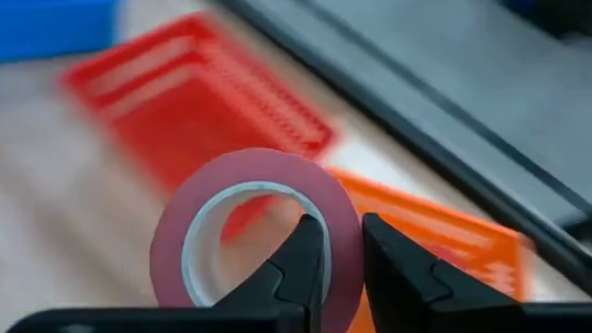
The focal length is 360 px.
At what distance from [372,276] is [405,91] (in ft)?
4.807

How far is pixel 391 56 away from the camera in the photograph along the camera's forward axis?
1530 millimetres

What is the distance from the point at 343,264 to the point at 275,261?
0.030 metres

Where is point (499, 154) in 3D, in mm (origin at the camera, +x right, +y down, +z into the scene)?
(835, -50, 1424)

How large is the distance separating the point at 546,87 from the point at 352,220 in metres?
2.030

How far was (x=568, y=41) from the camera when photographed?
1.796 m

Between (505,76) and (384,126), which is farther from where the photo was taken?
(505,76)

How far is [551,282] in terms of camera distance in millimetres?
287

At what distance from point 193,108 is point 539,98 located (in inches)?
72.20

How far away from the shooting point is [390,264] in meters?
0.075

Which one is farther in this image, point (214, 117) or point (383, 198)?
point (214, 117)

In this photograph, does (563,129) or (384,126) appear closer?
(384,126)

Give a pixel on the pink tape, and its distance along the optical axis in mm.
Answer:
(253, 237), 263 mm

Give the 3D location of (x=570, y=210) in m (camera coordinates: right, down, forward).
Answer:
(1.115, 0.178, 1.380)

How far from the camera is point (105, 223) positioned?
249 mm

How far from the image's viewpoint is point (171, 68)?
0.962ft

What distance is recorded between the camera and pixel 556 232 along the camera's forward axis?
298 millimetres

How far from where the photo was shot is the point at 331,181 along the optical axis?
0.343ft
